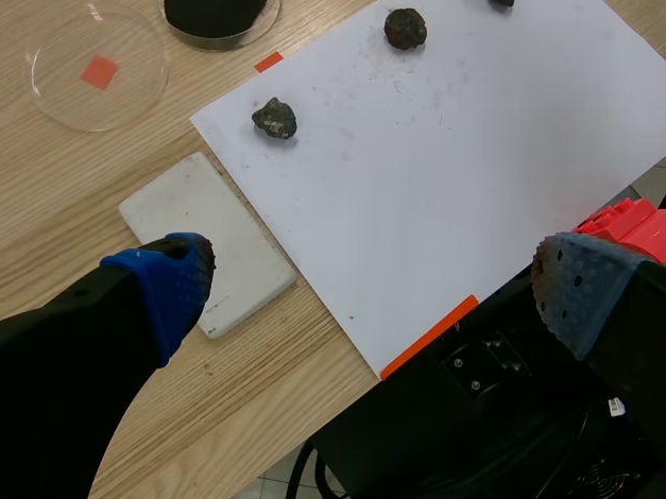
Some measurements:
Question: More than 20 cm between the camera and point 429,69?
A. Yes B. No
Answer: A

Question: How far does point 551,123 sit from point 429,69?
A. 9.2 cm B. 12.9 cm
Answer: A

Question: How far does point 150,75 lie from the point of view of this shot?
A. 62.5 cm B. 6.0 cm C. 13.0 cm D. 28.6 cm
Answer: D

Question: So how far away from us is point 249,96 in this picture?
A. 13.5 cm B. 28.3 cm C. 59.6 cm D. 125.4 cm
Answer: B

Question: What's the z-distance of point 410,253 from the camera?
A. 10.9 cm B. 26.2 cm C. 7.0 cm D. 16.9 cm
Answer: B

